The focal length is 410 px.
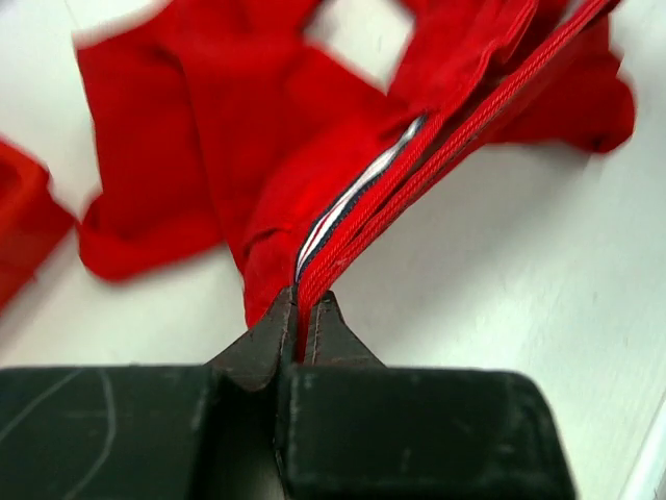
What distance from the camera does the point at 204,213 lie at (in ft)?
1.066

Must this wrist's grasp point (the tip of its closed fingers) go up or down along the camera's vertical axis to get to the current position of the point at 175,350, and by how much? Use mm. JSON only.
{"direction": "down", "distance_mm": 55}

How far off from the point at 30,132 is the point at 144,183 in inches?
6.08

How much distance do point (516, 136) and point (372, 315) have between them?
0.649 ft

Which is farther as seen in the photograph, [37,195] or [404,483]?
[37,195]

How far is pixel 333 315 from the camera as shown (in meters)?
0.115

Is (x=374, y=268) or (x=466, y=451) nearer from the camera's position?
(x=466, y=451)

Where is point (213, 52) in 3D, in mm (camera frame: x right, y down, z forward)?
(-87, -157, 315)

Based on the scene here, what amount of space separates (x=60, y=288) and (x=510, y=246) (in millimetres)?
361

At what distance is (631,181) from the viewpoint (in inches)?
13.44

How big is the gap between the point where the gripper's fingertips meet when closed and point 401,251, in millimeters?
190

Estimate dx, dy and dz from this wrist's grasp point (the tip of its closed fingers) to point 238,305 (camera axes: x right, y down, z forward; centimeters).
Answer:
(-6.1, 2.3, 16.5)

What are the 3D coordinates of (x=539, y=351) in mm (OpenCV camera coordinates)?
(158, 72, 299)

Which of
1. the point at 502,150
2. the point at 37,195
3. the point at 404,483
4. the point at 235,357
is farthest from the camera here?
the point at 502,150

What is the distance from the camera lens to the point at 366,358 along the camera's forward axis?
8.4 cm

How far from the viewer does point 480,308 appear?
0.310 metres

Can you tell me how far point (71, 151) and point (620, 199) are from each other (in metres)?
0.478

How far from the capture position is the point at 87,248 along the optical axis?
0.316 metres

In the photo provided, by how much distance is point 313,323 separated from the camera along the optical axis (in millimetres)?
108

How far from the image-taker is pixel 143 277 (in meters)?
0.324

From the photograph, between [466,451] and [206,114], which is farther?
[206,114]

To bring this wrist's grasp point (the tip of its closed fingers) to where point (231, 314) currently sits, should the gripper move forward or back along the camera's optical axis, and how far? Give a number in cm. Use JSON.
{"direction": "forward", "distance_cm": 16.3}

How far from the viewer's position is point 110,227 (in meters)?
0.318

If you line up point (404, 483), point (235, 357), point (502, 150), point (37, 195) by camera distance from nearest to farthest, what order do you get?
point (404, 483)
point (235, 357)
point (37, 195)
point (502, 150)

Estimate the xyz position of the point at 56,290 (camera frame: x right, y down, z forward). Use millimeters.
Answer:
(-214, 29, 322)

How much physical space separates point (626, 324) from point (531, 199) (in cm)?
11.8

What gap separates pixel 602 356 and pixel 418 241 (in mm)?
157
